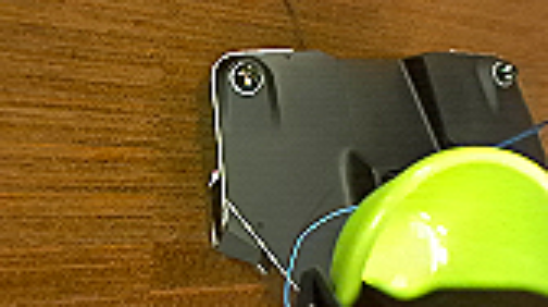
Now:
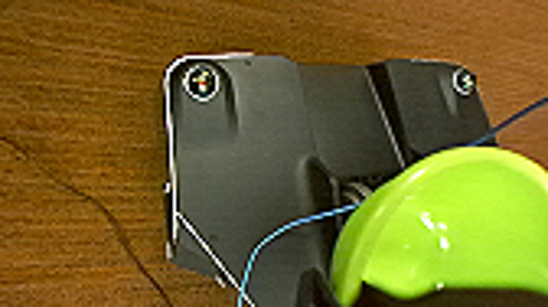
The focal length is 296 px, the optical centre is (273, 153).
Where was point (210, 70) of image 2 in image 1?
[253, 66]
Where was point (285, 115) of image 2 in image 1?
[325, 109]
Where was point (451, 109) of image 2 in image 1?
[491, 103]
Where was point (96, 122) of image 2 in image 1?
[146, 116]
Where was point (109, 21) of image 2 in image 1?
[153, 21]
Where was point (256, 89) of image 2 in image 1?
[297, 84]
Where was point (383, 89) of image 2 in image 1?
[420, 83]
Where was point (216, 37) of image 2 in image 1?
[252, 34]
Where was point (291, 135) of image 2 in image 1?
[332, 128]
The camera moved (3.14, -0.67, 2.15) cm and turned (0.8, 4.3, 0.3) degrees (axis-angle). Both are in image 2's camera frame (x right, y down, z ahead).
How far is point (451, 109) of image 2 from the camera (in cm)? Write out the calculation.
Match in image 1: (491, 103)
Lens distortion: small
Without the rotation = (491, 103) rotated by (-0.8, -4.3, -0.3) degrees = (458, 109)
Shift in x = 458 - 451 = 7 px, too small to triangulate
Depth: about 61.5 cm
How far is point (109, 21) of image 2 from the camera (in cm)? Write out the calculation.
Match in image 1: (153, 21)
Lens distortion: small
Without the rotation = (153, 21) rotated by (-0.8, -4.3, -0.3) degrees = (126, 22)
Shift in x = 126 - 109 = 17 px
Pixels from centre = 126 - 273 = -147 px
Depth = (focal length * move right - pixels from centre * move ahead) / shift = (296 * 3.14 - (-147) * 2.15) / 17 = (929.44 - (-316.05)) / 17 = 1245.49 / 17 = 73.3 cm
